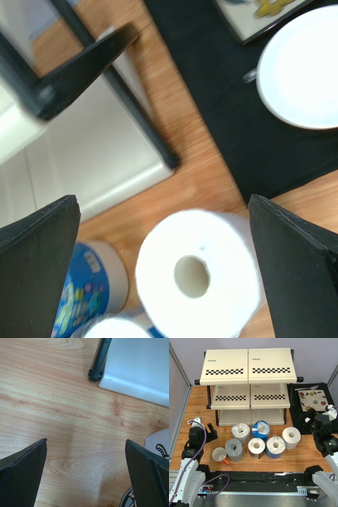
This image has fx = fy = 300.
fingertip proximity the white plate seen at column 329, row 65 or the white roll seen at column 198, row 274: The white roll.
